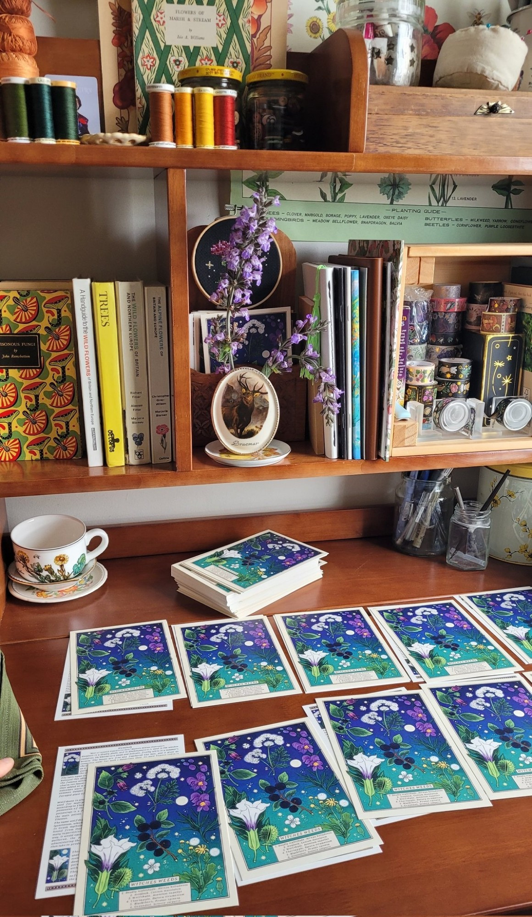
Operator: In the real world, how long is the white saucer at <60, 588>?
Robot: Best guess, 0.103 m.
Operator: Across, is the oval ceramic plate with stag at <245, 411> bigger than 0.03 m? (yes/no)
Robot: yes
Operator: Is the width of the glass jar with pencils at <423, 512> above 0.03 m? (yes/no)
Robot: yes
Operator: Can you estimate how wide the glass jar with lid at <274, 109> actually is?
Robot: The glass jar with lid at <274, 109>: about 0.058 m.
